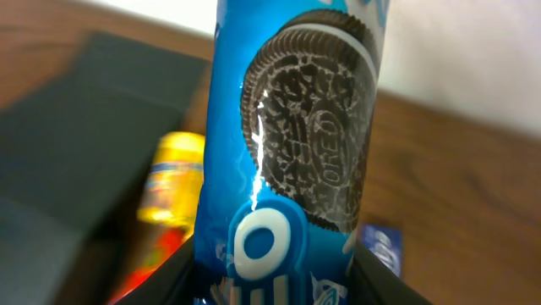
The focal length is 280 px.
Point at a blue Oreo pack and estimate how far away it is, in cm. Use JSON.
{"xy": [296, 66], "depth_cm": 6.2}
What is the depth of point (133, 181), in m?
0.282
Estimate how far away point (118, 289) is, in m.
0.296
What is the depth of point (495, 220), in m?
0.292
